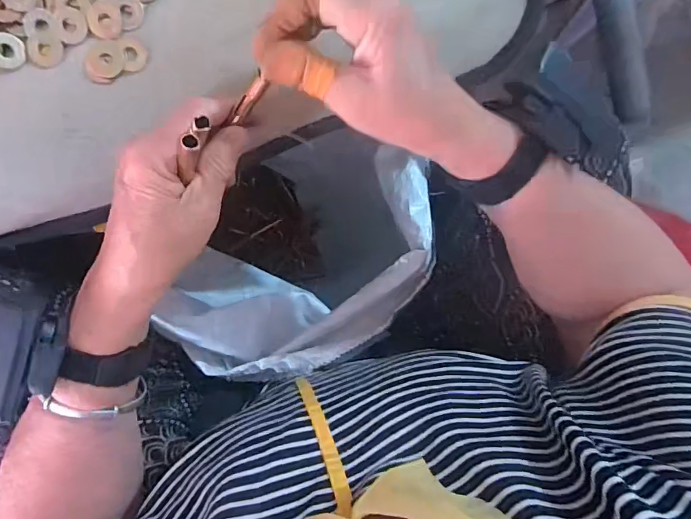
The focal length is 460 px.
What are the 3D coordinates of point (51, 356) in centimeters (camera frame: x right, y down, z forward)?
(-16.7, 5.5, 24.9)

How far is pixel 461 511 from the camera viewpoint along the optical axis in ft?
0.711

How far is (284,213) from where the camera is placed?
0.761m

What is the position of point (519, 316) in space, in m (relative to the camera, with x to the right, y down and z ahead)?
(0.144, 0.047, 0.399)

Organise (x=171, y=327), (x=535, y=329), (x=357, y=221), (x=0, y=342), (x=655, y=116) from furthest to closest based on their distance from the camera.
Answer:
1. (x=655, y=116)
2. (x=357, y=221)
3. (x=535, y=329)
4. (x=171, y=327)
5. (x=0, y=342)

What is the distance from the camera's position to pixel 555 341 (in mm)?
388

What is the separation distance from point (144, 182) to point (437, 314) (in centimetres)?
28.1

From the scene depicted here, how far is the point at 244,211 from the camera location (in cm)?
74.1

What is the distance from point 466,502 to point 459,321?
20.7 cm

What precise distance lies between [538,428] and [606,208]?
14.9 cm

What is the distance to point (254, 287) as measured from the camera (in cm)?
51.2

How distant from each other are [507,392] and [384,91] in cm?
21.1

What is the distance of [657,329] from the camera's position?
305mm

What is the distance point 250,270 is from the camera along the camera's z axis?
0.540m

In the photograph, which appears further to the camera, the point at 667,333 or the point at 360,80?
the point at 667,333

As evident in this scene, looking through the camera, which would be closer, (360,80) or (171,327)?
(360,80)

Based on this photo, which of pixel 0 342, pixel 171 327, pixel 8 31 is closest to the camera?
pixel 0 342

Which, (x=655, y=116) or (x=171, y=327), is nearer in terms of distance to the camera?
(x=171, y=327)

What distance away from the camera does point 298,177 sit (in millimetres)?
752

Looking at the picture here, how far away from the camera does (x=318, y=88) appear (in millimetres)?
242

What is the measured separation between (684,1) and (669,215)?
477 millimetres

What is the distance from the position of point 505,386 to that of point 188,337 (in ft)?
0.791

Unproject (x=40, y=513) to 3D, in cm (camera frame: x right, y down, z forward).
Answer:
(-19.9, 16.5, 28.4)
